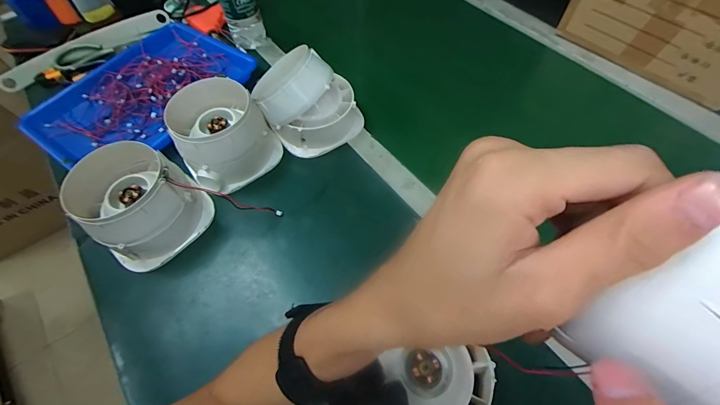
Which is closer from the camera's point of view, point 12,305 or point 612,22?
point 612,22

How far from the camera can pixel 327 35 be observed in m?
0.816

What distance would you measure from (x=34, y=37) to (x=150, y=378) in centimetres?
77.1

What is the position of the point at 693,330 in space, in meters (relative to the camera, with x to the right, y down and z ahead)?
(0.104, 0.040, 0.105)

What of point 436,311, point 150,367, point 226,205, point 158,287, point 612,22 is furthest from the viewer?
point 612,22

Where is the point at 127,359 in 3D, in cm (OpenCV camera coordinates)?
(-26.2, 17.7, 38.0)

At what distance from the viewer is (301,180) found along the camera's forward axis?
51.4 centimetres

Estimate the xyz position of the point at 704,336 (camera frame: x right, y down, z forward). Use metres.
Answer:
(0.105, 0.041, 0.103)

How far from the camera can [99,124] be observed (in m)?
0.563

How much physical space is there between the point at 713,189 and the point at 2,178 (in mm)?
1572

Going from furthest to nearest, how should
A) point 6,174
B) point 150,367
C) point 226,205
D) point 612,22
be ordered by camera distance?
point 6,174 → point 612,22 → point 226,205 → point 150,367

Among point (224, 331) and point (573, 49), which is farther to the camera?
point (573, 49)

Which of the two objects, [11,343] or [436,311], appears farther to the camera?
[11,343]

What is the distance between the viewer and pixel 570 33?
615 mm

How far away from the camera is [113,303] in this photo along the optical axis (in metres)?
0.418

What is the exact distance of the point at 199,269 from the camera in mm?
440

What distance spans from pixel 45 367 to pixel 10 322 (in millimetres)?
184

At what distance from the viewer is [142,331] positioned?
0.400 meters

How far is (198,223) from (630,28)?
2.380 feet

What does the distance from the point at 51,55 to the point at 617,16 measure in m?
1.004

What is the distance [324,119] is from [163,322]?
340 millimetres

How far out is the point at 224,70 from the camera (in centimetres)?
62.6

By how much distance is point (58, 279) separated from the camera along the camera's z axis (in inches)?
55.98
